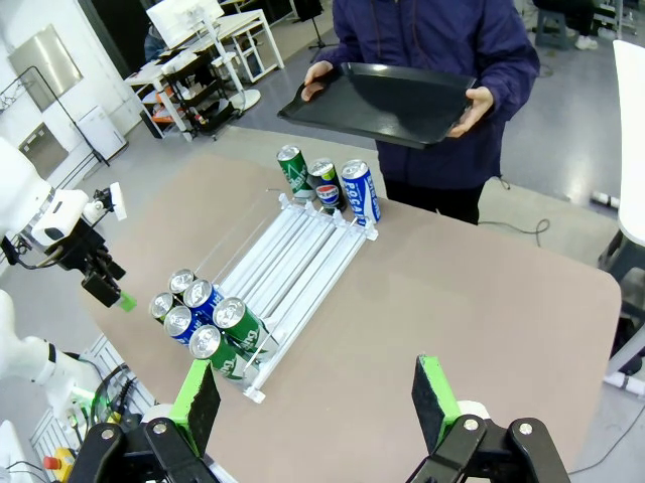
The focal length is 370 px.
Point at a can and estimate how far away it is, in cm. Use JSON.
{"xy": [357, 176], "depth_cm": 61.2}
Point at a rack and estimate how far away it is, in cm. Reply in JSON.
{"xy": [285, 274], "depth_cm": 75.3}
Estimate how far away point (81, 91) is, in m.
2.995
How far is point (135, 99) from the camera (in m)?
3.498
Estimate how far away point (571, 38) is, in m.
2.236
